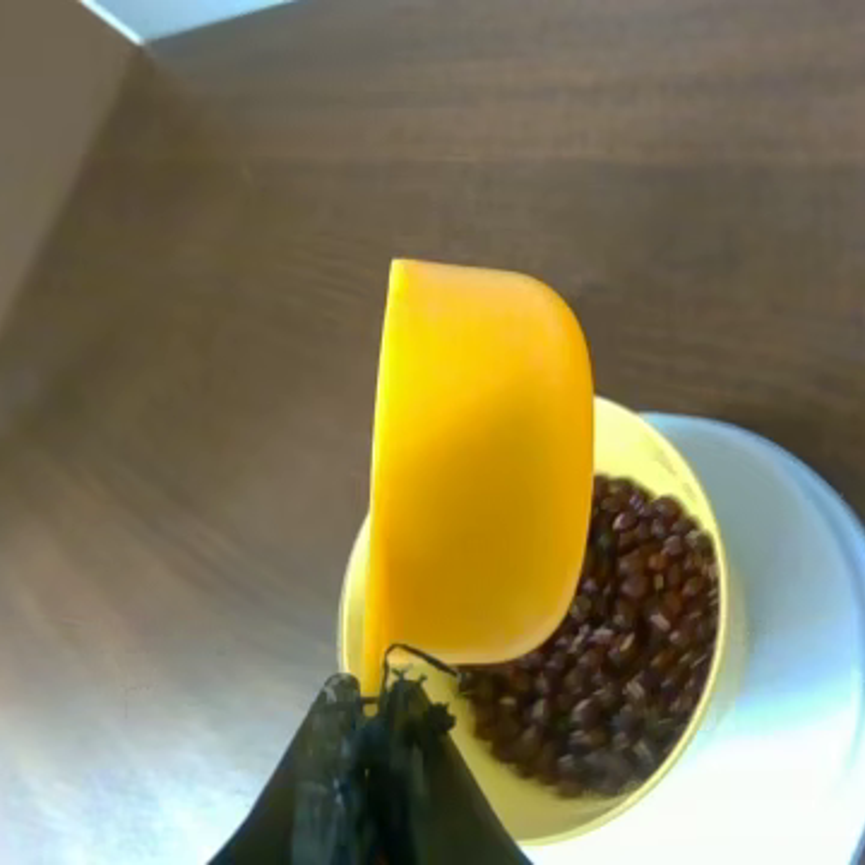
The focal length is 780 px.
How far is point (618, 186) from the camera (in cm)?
34.3
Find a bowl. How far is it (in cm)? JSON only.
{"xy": [616, 433], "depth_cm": 21.4}
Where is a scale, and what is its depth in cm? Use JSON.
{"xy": [770, 791], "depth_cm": 19.4}
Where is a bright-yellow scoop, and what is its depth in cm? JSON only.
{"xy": [481, 416], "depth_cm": 10.7}
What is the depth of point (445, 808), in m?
0.063
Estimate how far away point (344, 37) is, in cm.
55.8
